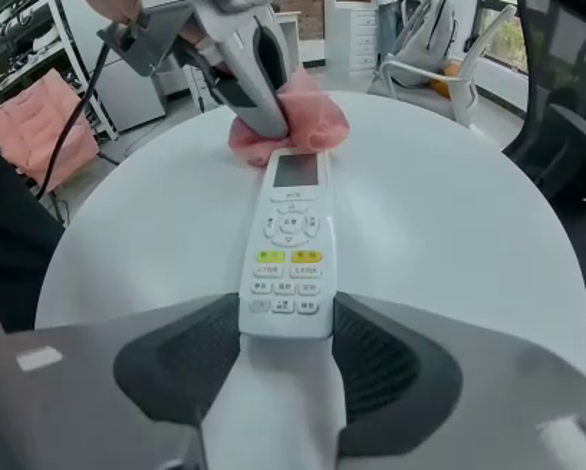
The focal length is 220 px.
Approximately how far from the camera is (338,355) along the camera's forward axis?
112 mm

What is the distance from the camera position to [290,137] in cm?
18.3

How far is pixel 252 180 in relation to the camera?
19.5 cm

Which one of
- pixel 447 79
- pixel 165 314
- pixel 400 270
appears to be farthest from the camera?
pixel 447 79

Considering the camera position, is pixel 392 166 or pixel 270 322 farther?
pixel 392 166

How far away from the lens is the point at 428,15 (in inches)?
19.57

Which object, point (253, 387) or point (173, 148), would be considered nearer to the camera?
point (253, 387)

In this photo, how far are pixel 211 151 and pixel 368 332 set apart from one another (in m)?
0.231

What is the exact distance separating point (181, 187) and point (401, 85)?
3.466 feet

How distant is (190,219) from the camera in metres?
0.177

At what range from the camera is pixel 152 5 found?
0.206ft

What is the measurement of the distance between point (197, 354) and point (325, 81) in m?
2.802

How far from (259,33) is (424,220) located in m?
0.192

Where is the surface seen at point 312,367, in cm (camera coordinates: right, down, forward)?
(1.0, 7.2, 11.3)

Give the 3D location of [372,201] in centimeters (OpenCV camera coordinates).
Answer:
(6.6, -2.6, 17.0)

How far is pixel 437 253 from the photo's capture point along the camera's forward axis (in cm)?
14.0

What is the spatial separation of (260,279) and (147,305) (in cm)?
9.0

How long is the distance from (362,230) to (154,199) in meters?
0.197

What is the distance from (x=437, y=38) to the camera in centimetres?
54.3

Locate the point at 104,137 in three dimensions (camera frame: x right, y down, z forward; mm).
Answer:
(-2027, -934, 1686)

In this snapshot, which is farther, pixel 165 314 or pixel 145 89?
pixel 145 89

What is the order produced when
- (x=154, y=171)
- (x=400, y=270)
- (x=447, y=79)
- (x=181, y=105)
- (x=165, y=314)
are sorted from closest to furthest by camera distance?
(x=165, y=314) → (x=400, y=270) → (x=154, y=171) → (x=447, y=79) → (x=181, y=105)

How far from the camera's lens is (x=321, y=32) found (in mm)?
2029
